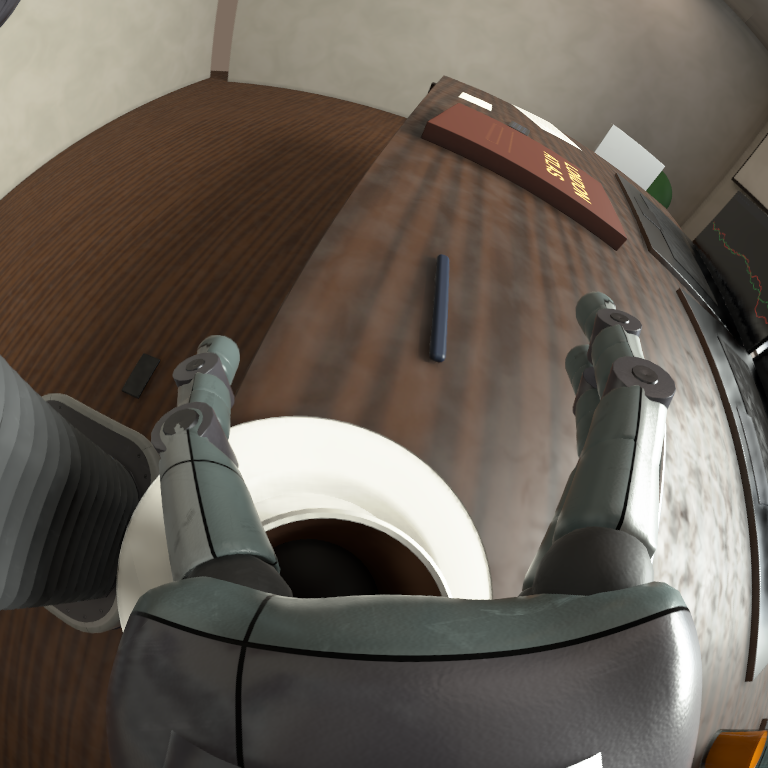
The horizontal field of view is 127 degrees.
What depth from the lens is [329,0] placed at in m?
1.677

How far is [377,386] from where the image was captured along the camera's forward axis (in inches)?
10.09

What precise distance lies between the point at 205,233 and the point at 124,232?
41.8cm

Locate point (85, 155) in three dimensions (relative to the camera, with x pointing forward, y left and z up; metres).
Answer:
(1.366, 2.057, 1.575)

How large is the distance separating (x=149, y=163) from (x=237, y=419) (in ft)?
7.310

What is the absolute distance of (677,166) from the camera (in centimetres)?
212.2

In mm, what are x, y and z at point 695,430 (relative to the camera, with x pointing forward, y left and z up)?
(372, -473, -71)

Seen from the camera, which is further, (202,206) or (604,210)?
(202,206)

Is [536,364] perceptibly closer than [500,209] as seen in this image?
Yes

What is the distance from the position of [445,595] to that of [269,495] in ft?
0.409

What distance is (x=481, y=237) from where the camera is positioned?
406 mm

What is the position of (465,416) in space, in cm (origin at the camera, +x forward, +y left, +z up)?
(26.5, -6.4, -2.5)

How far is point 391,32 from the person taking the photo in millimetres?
1931

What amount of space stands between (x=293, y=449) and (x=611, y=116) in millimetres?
3826

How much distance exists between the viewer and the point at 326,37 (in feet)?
6.634

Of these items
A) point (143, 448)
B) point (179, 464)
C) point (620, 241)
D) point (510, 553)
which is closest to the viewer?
point (179, 464)

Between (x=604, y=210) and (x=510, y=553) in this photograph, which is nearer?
(x=510, y=553)

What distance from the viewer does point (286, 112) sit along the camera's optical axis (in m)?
2.133

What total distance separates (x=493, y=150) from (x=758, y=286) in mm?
1116

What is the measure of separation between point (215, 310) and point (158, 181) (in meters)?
1.079

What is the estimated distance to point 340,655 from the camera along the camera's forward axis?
0.025 meters

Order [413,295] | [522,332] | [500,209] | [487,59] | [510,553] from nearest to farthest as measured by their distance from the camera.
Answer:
[510,553] < [413,295] < [522,332] < [500,209] < [487,59]

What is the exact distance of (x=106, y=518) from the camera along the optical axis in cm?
42.1
